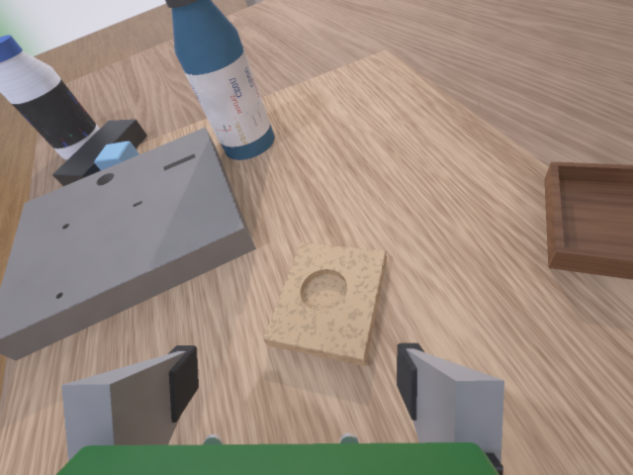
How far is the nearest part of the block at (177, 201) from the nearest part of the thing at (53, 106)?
97 millimeters.
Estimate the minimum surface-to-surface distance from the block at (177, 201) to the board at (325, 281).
35 millimeters.
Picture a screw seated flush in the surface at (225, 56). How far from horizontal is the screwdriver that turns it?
0 degrees.
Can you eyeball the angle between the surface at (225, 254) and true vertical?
0 degrees.
